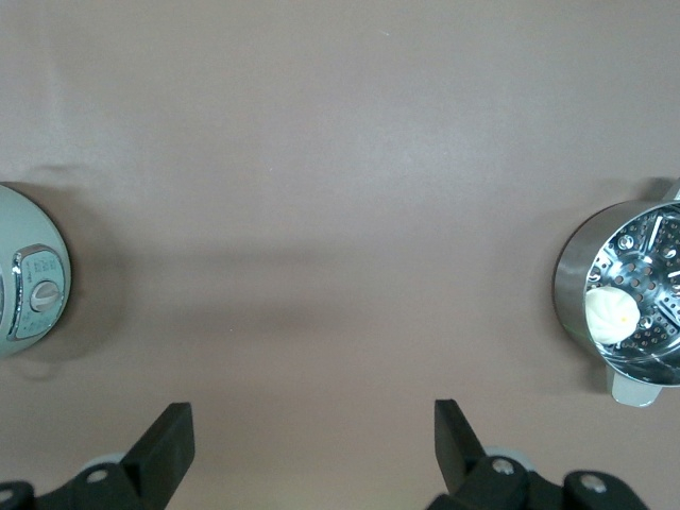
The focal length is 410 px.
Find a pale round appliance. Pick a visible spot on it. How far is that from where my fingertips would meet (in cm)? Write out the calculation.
Where the fingertips would meet: at (315, 406), depth ~ 16.4 cm
Pale round appliance: at (34, 255), depth ~ 50.3 cm
Forward = object depth - fingertip depth = 50.3 - 16.4 = 33.9 cm
Right of the fingertips ~ -37.0 cm
Down from the fingertips ~ -6.1 cm
Straight-line distance = sqrt(forward**2 + right**2 + down**2) = sqrt(33.9**2 + (-37.0)**2 + (-6.1)**2) = 50.6 cm
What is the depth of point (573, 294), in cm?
52.9
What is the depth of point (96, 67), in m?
0.552
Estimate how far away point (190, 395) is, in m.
0.618
